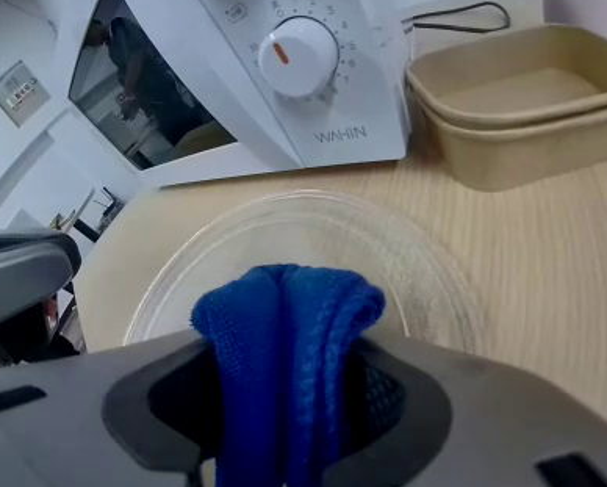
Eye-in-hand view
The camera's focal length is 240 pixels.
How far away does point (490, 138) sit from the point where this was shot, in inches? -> around 3.6 inches
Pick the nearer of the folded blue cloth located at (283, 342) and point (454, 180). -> the folded blue cloth located at (283, 342)
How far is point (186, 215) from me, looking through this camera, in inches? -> around 10.7 inches
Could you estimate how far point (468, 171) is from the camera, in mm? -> around 119 millimetres
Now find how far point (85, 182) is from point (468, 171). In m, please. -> around 2.976 metres
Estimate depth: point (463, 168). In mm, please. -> around 121 millimetres
